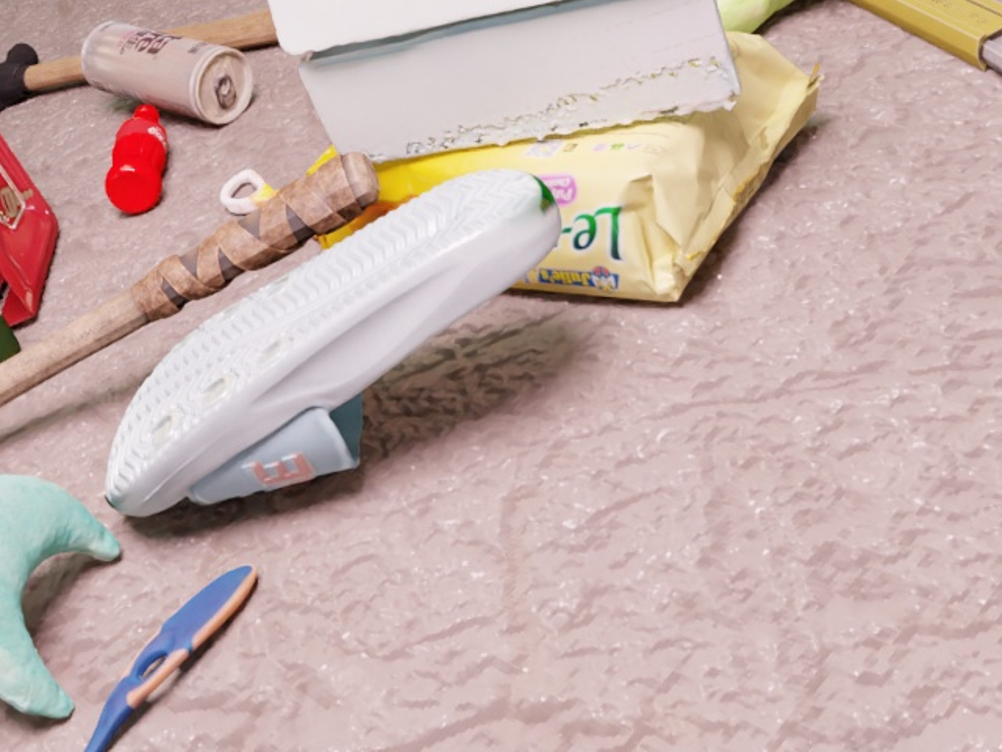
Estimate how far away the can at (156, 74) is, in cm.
102.7
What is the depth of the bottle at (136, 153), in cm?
96.5
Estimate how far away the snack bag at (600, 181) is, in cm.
72.9
